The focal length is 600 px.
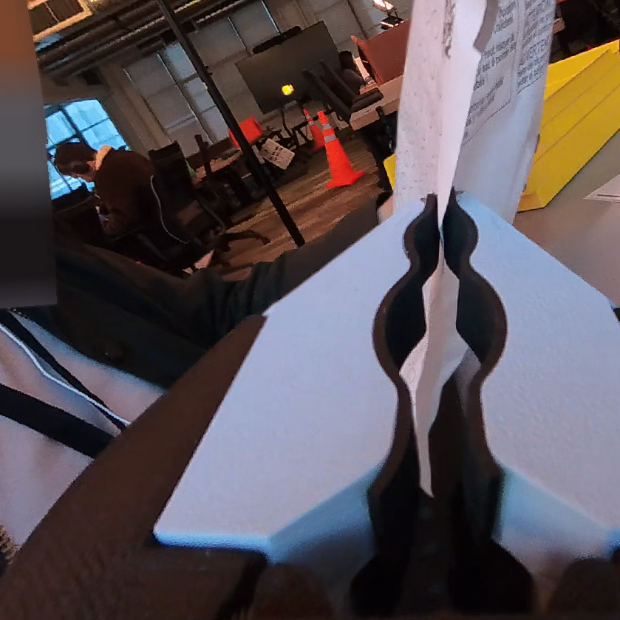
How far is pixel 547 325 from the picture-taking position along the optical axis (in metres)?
0.087

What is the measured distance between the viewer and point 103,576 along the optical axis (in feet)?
0.230

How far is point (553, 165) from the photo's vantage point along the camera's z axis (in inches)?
23.67

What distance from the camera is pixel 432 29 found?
0.119 meters

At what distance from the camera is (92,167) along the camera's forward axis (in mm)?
3791

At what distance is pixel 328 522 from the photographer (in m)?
0.071
